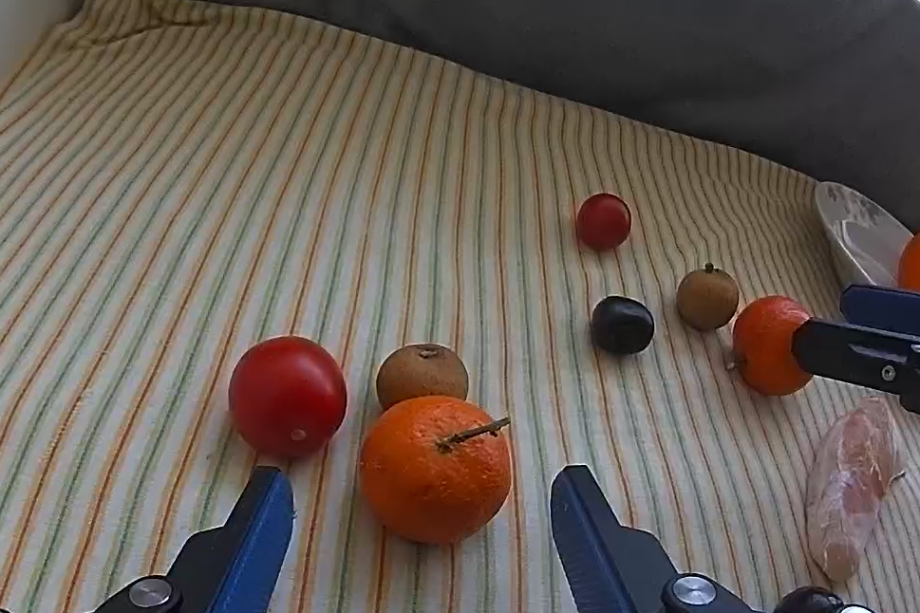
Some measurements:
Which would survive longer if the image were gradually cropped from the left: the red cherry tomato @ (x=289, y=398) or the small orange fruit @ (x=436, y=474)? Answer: The small orange fruit.
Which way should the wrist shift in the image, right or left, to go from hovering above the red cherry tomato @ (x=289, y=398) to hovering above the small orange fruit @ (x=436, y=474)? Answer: Right.
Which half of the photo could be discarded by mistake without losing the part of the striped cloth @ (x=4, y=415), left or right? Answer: Right.
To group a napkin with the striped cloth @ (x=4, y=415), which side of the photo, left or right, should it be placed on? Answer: Left.
